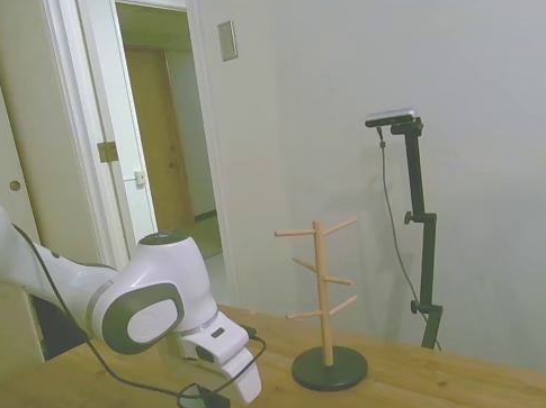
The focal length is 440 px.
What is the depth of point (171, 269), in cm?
58.3
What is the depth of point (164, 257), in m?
0.58
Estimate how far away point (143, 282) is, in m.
0.56
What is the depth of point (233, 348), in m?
0.61
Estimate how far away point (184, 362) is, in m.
0.70
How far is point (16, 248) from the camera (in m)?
0.53
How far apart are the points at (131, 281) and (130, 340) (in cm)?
7.3
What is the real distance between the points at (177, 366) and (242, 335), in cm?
16.3
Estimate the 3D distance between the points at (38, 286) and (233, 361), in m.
0.28
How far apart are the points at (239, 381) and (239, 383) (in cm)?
0.3
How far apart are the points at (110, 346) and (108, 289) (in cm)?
7.2
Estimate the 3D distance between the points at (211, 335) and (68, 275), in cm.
21.3
